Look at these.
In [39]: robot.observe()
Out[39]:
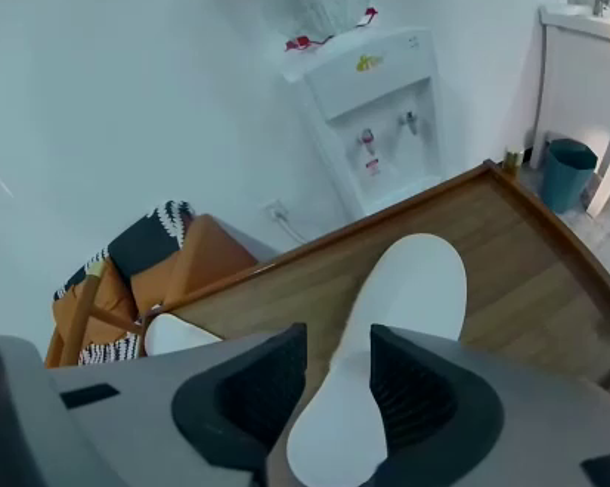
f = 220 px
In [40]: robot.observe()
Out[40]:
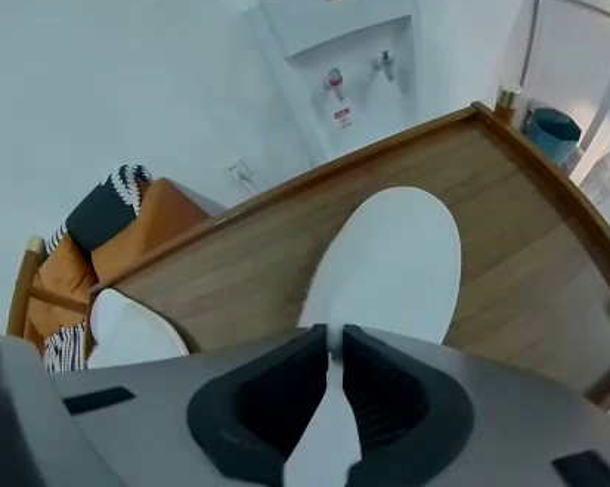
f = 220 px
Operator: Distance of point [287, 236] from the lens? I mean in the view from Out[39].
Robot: 41.5 inches
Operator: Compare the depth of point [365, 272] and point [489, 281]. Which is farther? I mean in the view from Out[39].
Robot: Point [365, 272]
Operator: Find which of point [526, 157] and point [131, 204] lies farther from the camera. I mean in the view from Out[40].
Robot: Point [131, 204]
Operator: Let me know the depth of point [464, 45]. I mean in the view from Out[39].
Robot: 17.9 inches
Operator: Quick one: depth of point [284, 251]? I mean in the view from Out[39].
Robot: 44.5 inches
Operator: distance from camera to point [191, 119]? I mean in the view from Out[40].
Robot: 24.1 inches
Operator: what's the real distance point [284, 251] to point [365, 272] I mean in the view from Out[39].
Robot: 35.2 inches
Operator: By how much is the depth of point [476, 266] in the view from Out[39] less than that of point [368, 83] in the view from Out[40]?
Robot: 7.2 inches
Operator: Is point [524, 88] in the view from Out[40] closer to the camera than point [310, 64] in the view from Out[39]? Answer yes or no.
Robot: No
